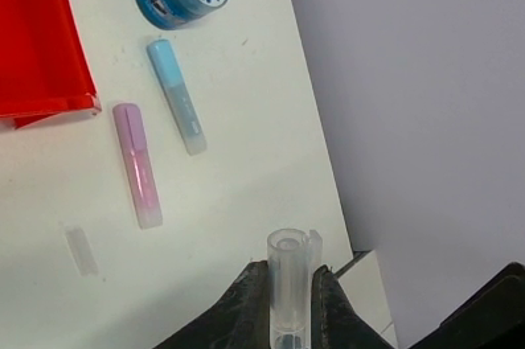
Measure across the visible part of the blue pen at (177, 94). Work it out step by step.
Real size ≈ 11.9 cm
Endpoints: (156, 41), (201, 152)
Apparent size = √((201 − 156)² + (152 − 41)²) = 120 px
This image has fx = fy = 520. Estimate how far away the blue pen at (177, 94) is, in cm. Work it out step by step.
Depth = focal length × real size ÷ apparent size = 520 × 11.9 ÷ 120 = 51.6 cm
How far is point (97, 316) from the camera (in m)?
0.449
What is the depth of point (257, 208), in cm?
62.9
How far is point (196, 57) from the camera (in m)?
0.568
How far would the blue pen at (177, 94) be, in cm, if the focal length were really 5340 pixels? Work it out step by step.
Depth = focal length × real size ÷ apparent size = 5340 × 11.9 ÷ 120 = 529.5 cm
